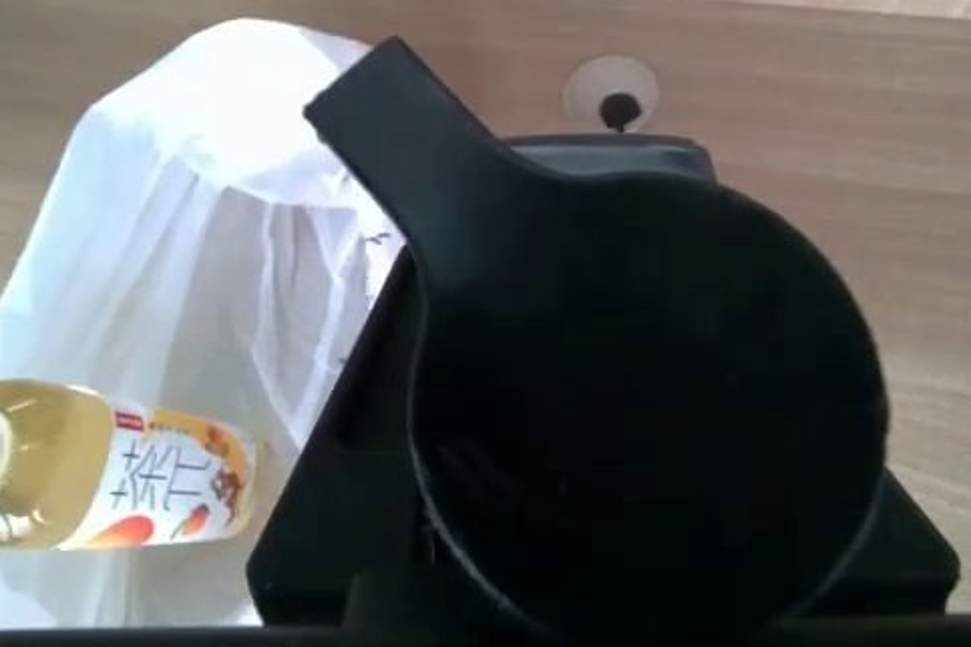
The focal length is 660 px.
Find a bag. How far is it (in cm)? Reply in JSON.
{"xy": [216, 244], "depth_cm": 39.1}
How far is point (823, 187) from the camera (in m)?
0.383
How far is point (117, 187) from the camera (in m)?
0.343
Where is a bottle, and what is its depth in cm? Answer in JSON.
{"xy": [37, 465], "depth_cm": 24.0}
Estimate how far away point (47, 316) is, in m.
0.312
